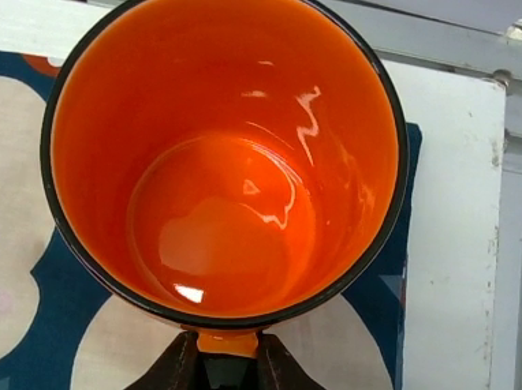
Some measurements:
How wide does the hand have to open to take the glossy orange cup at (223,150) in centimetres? 8.2 cm
